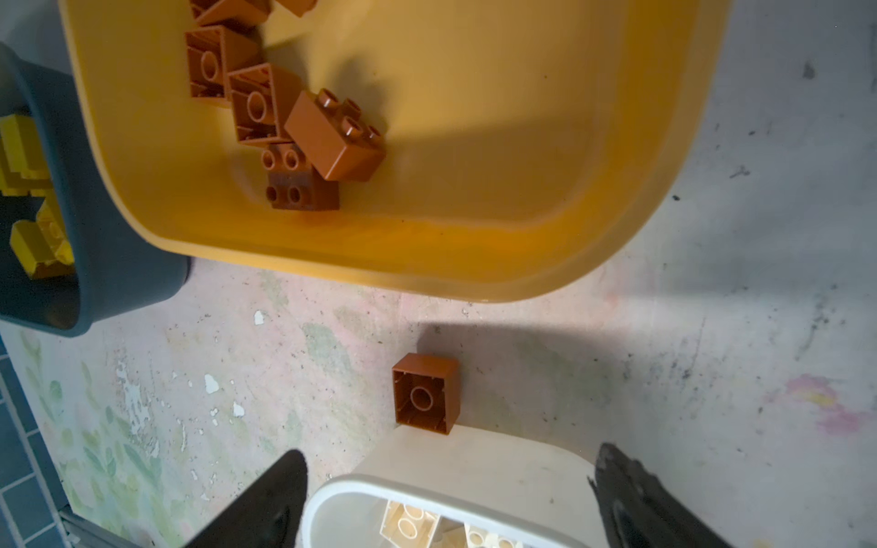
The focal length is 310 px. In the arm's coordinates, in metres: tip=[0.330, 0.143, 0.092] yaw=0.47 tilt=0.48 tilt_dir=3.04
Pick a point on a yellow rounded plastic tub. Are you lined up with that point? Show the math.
Yellow rounded plastic tub: pixel (534, 107)
Where the gripper would land: (501, 356)
Gap right in the picture ~ 0.012 m
Gap up in the picture ~ 0.112 m
Picture right, in the arm's axes = (cos(yaw), sin(yaw)) = (cos(0.47), sin(0.47)) = (0.892, 0.453)
Picture up, in the arm's axes = (-sin(yaw), cos(yaw)) = (-0.453, 0.892)
Move = gap right * picture right + gap up * picture up = 0.012 * (0.892, 0.453) + 0.112 * (-0.453, 0.892) = (-0.040, 0.105) m
New position = tip + move = (0.330, 0.143) + (-0.040, 0.105) = (0.290, 0.248) m
Distance to move = sqrt((-0.040)**2 + 0.105**2) = 0.112 m
Lined up (within 0.02 m)? 0.112 >= 0.02, so no
